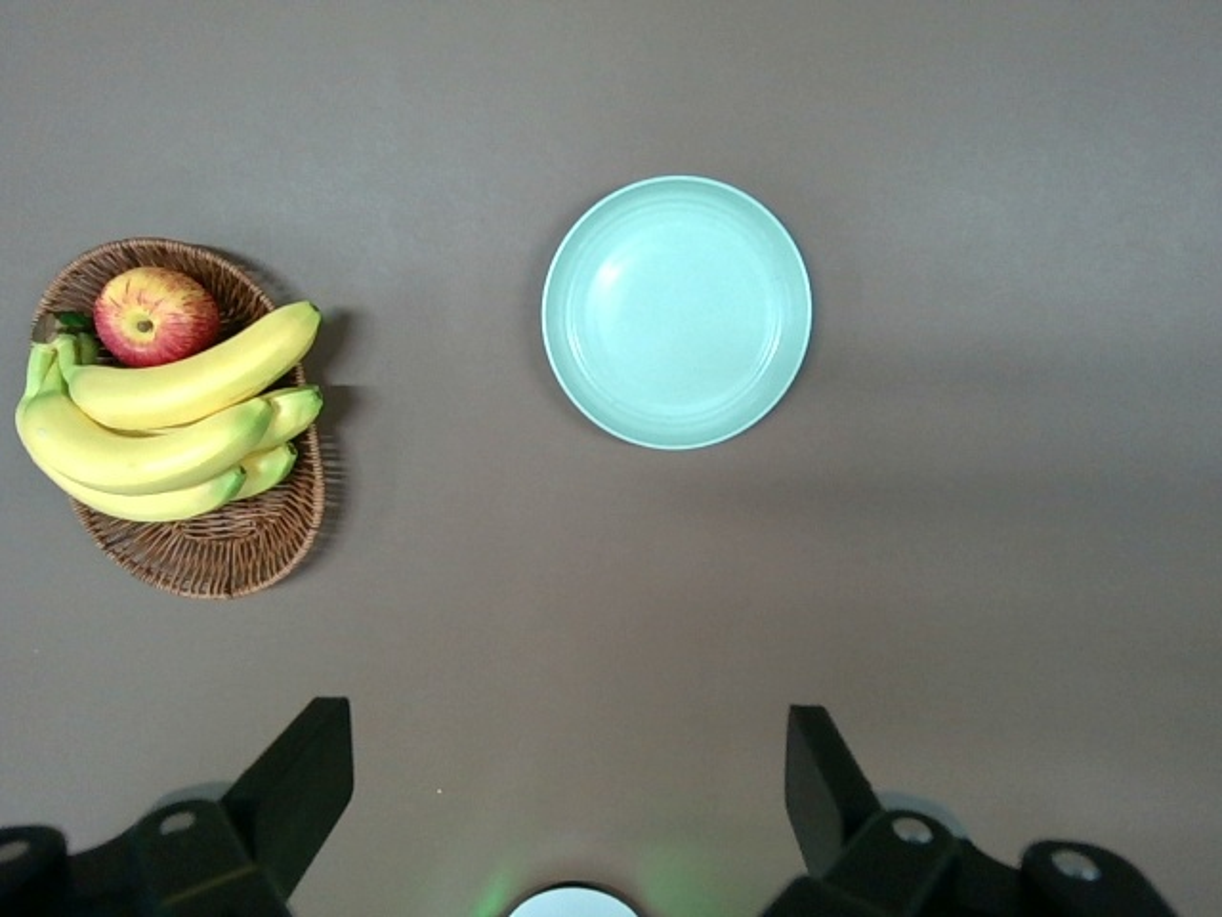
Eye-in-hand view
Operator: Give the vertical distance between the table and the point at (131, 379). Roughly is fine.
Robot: 0.09 m
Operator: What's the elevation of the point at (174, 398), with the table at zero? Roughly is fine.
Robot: 0.09 m
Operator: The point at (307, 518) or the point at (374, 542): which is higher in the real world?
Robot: the point at (307, 518)
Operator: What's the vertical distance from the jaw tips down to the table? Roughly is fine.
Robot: 0.44 m
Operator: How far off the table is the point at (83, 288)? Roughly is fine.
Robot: 0.03 m
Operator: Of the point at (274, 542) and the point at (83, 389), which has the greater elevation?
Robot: the point at (83, 389)
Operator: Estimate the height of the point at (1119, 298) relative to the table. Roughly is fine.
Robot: 0.00 m
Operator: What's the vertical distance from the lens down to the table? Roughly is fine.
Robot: 0.58 m
